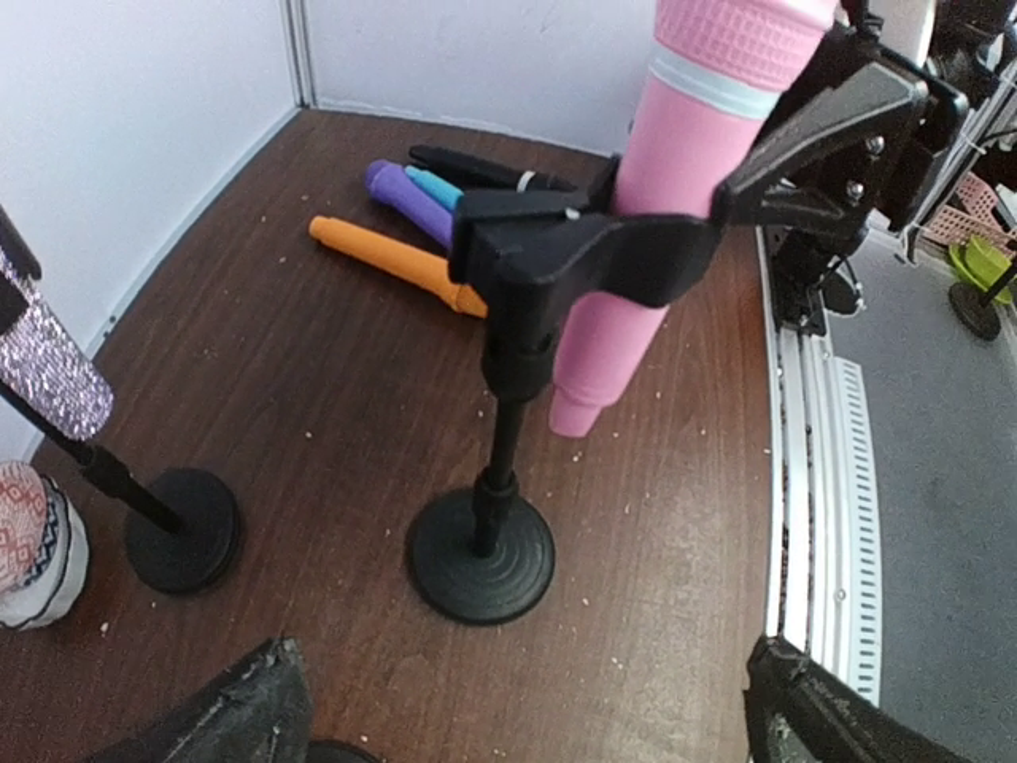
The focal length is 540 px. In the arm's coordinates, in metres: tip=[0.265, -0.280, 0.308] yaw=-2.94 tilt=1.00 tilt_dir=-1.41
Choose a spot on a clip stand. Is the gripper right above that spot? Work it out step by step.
Clip stand: pixel (181, 536)
Going straight down, the gripper lands at: (497, 699)
Gap right in the image ~ -0.257 m
Gap up in the image ~ 0.093 m
Image right, in the arm's axes = (cos(yaw), sin(yaw)) = (cos(-2.94), sin(-2.94)) = (-0.980, -0.200)
Image up, in the arm's axes = (-sin(yaw), cos(yaw)) = (0.200, -0.980)
Move = gap right * image right + gap up * image up = -0.257 * (-0.980, -0.200) + 0.093 * (0.200, -0.980) = (0.270, -0.040) m
Target = tip + move = (0.265, -0.280) + (0.270, -0.040) = (0.535, -0.320) m
Length of the move = sqrt(0.270**2 + (-0.040)**2) = 0.273 m
Lined up (within 0.02 m)? 0.273 >= 0.02, so no
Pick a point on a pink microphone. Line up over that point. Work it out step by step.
Pink microphone: pixel (725, 62)
Going straight down, the gripper lands at: (497, 699)
Gap right in the image ~ 0.040 m
Gap up in the image ~ 0.115 m
Image right, in the arm's axes = (cos(yaw), sin(yaw)) = (cos(-2.94), sin(-2.94)) = (-0.980, -0.200)
Image up, in the arm's axes = (-sin(yaw), cos(yaw)) = (0.200, -0.980)
Move = gap right * image right + gap up * image up = 0.040 * (-0.980, -0.200) + 0.115 * (0.200, -0.980) = (-0.016, -0.121) m
Target = tip + move = (0.265, -0.280) + (-0.016, -0.121) = (0.249, -0.401) m
Length of the move = sqrt((-0.016)**2 + (-0.121)**2) = 0.122 m
Lined up before the move (within 0.02 m)? 0.122 >= 0.02, so no
